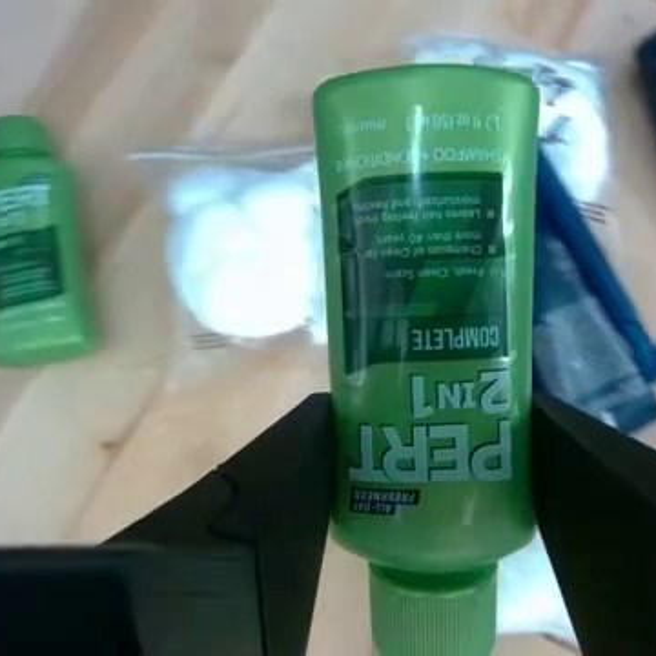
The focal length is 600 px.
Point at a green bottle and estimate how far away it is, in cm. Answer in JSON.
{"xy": [429, 312], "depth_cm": 8.5}
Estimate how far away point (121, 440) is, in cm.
23.0
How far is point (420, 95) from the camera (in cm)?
8.3
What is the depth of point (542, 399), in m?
0.099
